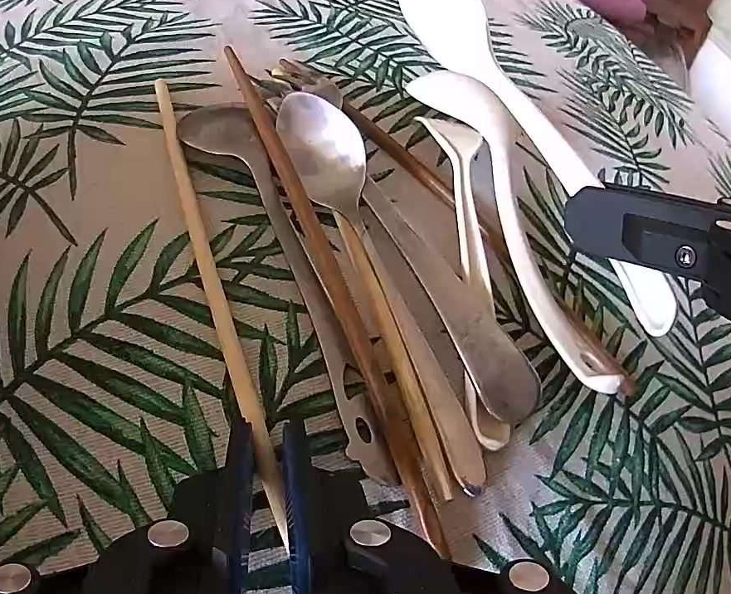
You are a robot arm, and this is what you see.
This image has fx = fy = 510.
The image puts point (177,258) at a depth of 15 cm.
The scene depth at point (679,491) is 15 cm.
Measured in 3D, the distance from point (177,258) to point (201,121) is 7 cm.
Measured point to point, point (320,411) and point (23,406) are 8 cm apart.
